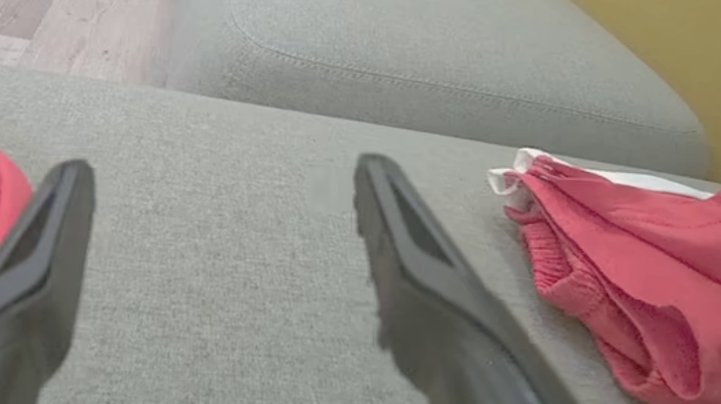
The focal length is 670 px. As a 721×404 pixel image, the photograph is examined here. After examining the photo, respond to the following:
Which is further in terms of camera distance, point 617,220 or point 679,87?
point 679,87

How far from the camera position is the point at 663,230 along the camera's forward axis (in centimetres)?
33.3

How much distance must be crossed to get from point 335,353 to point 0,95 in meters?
0.243

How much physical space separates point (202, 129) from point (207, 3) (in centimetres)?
40.0

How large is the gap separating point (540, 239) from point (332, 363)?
0.132 meters

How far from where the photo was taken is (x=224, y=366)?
25.3 centimetres

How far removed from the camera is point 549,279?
331mm

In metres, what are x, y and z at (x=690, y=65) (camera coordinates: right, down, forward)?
(0.396, -0.170, 0.894)

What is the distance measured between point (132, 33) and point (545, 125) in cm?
90.6

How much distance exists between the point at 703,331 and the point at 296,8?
0.502 meters

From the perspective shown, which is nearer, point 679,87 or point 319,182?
point 319,182

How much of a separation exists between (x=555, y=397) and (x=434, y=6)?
0.737 metres

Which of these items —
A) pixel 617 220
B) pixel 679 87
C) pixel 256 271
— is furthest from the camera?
pixel 679 87

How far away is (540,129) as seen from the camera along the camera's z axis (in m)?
0.713

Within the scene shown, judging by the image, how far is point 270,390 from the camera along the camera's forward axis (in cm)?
25.2

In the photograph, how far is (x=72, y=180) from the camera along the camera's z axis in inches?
3.58

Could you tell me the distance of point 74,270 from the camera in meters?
0.086

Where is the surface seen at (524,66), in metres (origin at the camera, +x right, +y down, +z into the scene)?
(0.167, -0.142, 0.733)

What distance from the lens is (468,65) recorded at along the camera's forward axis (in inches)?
27.56

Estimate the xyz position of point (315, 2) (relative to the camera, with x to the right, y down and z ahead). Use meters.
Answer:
(-0.045, -0.210, 0.694)

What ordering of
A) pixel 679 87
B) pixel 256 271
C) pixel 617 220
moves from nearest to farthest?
pixel 256 271
pixel 617 220
pixel 679 87

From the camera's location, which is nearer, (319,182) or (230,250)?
(230,250)

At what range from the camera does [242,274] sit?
293 millimetres
